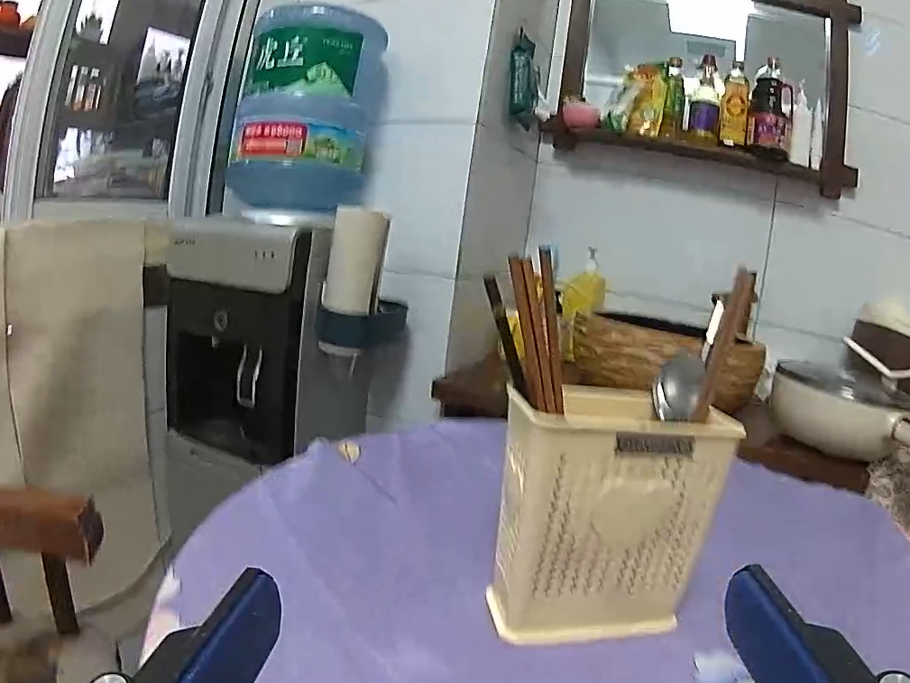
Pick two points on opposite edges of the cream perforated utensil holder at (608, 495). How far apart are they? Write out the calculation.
Physical span ≈ 17.2 cm
Edges: (602, 638), (629, 390)
Span in pixels = sqrt((629 - 602)^2 + (638 - 390)^2) = 249 px
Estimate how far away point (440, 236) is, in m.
1.00
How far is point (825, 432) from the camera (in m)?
0.81
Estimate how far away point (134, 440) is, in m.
0.90
